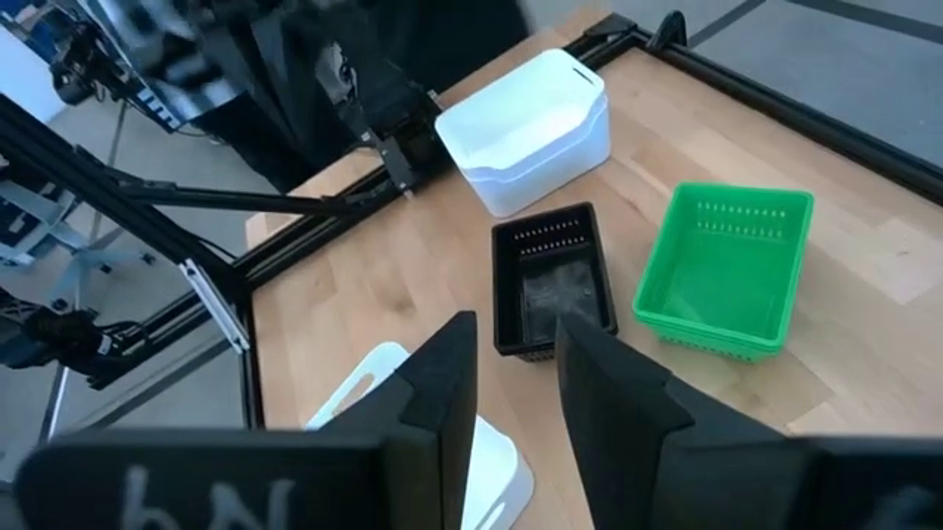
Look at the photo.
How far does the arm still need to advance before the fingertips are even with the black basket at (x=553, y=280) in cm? 39.6 cm
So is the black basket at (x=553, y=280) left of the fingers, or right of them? right
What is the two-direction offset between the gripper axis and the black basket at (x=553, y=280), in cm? 8.3 cm to the right, 15.1 cm down
